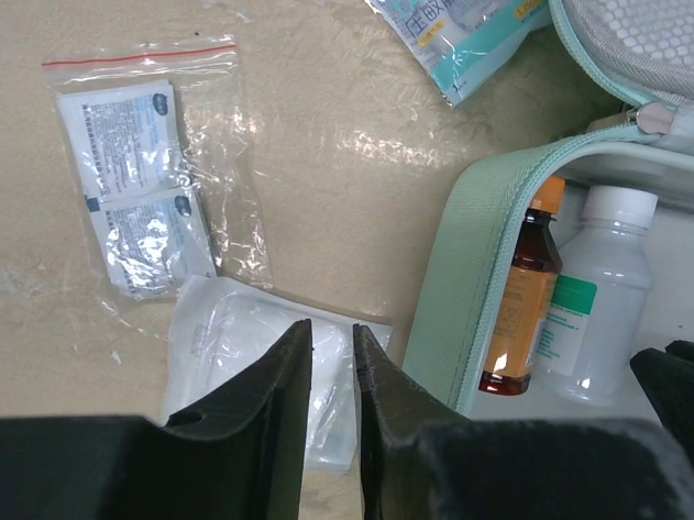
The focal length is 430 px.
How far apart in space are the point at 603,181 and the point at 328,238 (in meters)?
0.14

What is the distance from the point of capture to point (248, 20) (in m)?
0.21

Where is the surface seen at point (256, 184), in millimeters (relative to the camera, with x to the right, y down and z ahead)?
(-46, -38, 218)

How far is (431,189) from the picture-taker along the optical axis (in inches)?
8.78

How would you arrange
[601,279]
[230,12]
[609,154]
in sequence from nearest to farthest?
[609,154] → [601,279] → [230,12]

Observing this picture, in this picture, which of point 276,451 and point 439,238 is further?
point 439,238

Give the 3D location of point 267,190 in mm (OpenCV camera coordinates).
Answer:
(-40, -35, 219)

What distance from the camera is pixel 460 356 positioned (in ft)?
0.52

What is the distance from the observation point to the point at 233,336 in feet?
0.71

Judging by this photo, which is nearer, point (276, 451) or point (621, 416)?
point (276, 451)

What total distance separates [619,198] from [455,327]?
98 millimetres

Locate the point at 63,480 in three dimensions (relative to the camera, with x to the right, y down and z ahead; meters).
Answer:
(-0.020, 0.016, 0.030)

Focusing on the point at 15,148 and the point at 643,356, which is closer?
the point at 643,356

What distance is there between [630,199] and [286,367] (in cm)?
17.2

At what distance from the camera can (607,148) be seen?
142 millimetres

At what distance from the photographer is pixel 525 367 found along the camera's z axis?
0.19m

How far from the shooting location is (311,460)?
233 millimetres

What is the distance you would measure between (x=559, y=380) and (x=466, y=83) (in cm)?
14.5

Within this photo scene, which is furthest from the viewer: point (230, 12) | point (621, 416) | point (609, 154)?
point (621, 416)

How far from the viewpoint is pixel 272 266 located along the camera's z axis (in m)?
0.22

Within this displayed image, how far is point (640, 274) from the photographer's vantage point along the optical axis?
0.608ft

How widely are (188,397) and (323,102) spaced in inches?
6.46

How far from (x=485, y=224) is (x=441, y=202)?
66 mm
